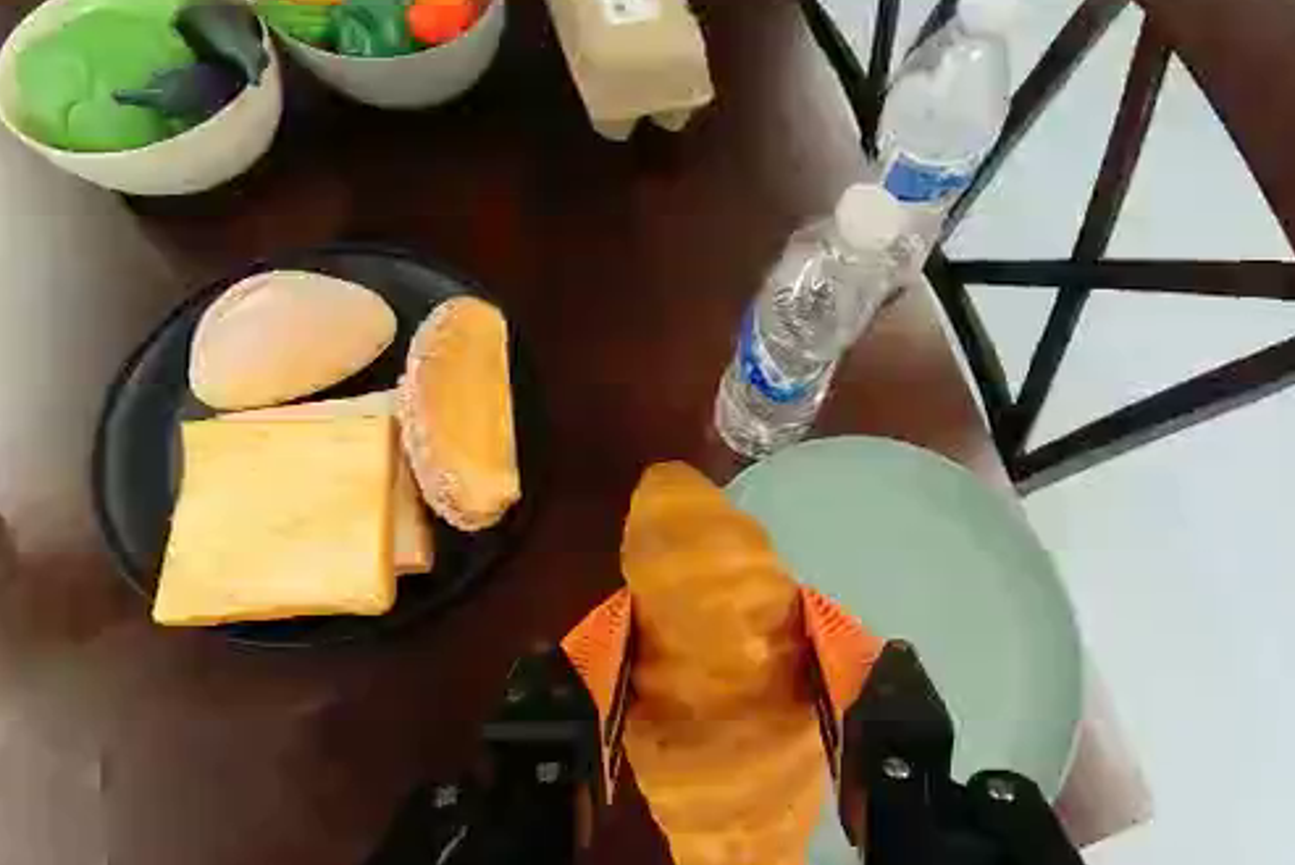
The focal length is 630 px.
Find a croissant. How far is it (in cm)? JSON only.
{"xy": [721, 708], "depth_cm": 16.7}
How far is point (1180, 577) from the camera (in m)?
1.21
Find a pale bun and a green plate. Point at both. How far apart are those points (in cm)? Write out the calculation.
Pale bun: pixel (292, 340), depth ≈ 35.3 cm
Green plate: pixel (957, 600), depth ≈ 39.6 cm
Difference across the image ≈ 42.2 cm
Depth difference = 39.6 − 35.3 = 4.3 cm
Straight-line distance = √(difference across the image² + depth difference²) = √(42.2² + 4.3²) = 42.4 cm
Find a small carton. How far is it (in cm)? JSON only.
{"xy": [634, 38], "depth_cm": 43.0}
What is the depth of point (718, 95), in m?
0.51
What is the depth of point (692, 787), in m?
0.17
